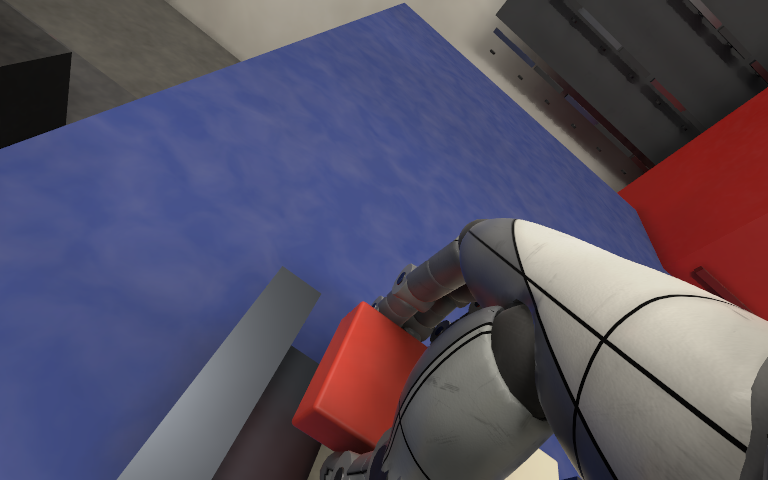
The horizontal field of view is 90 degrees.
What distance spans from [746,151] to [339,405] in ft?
4.78

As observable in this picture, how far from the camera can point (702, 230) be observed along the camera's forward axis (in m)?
1.06

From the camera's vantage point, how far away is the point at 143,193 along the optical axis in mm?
301

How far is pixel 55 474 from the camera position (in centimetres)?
18.7

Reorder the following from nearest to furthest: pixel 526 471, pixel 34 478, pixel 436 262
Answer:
1. pixel 436 262
2. pixel 34 478
3. pixel 526 471

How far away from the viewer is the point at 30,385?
0.20m

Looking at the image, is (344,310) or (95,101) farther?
(95,101)

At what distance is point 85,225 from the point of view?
0.26m

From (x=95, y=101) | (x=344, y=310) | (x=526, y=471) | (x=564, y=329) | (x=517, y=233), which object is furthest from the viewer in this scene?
(x=95, y=101)

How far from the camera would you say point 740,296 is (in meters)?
1.07

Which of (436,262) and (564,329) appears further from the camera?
(436,262)

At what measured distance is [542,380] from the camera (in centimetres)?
7.1

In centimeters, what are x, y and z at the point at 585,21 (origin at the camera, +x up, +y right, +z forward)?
(78.5, 72.4, 139.5)

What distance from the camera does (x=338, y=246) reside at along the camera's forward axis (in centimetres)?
39.1

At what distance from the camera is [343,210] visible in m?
0.43

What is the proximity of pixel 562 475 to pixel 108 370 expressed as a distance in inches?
15.85

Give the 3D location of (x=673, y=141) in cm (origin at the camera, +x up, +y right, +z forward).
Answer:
(38.9, 114.4, 153.4)

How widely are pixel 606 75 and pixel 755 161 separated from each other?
605 millimetres

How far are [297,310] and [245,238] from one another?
130 mm

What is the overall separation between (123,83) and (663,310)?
1874mm

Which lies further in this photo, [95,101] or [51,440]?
[95,101]

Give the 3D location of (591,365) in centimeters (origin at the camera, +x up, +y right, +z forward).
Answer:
(-2.0, 3.3, 6.2)

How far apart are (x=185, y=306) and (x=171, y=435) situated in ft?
0.41
